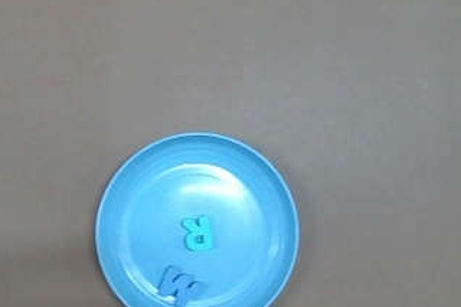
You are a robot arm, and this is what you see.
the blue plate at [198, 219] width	198 mm.
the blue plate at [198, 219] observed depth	561 mm.
